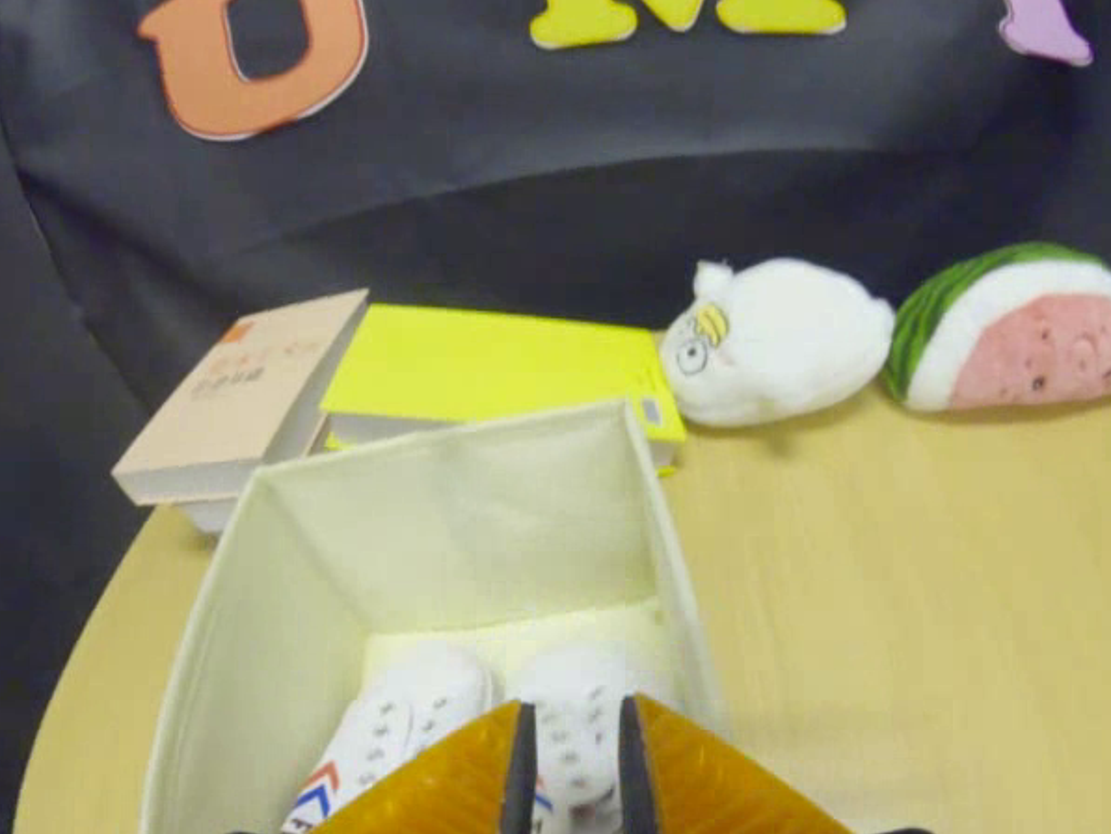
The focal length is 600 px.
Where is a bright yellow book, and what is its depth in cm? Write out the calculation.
Position in the image: (445, 365)
Edges: (335, 373), (670, 396)
Size in the image = √((670 − 335)² + (396 − 373)²) = 336 px
True size ≈ 26.4 cm
Distance from the camera = focal length × true size / size in the image = 600 × 26.4 / 336 = 47.1 cm
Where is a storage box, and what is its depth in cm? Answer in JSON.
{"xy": [479, 533], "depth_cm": 31.0}
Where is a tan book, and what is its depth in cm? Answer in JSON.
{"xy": [231, 425], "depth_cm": 40.0}
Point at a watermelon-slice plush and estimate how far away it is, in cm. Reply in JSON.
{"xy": [1024, 328], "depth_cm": 37.4}
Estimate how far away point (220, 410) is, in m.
0.421
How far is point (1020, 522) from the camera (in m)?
0.350
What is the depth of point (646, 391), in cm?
47.1
